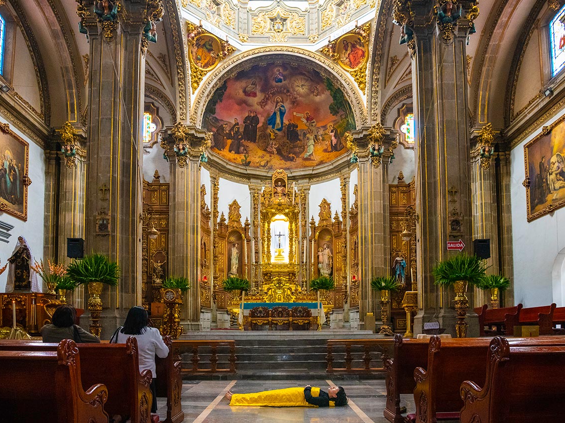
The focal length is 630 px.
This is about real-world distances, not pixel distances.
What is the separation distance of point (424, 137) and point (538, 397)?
10.8m

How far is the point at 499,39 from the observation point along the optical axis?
22.4 metres

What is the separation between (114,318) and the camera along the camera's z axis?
13.2 metres

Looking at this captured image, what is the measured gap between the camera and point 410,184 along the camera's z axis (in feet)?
90.0

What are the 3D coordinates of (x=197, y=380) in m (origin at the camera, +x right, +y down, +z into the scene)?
(-1.83, 3.67, 13.65)

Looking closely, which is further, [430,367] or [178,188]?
[178,188]

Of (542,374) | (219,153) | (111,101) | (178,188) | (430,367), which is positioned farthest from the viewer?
(219,153)

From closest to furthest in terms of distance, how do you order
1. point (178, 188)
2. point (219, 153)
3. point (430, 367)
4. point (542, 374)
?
1. point (542, 374)
2. point (430, 367)
3. point (178, 188)
4. point (219, 153)

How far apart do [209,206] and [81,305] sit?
895 centimetres

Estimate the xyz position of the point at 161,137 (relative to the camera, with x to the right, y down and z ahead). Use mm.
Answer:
(-5072, -3091, 26426)

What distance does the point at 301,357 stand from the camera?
618 inches

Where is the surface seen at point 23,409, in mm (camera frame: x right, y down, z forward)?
(-1894, 1454, 4619)

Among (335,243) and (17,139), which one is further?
(335,243)

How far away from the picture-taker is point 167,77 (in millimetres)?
25863

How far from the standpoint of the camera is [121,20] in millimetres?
14659

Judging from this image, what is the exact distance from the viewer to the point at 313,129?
31.0 m

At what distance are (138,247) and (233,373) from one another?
354 centimetres

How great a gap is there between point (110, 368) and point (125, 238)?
26.3 ft

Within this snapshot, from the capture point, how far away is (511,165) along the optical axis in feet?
77.9

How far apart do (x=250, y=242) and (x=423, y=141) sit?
17.3 meters

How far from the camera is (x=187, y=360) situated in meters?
15.2

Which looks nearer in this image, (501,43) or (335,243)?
(501,43)

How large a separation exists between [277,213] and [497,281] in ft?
39.7
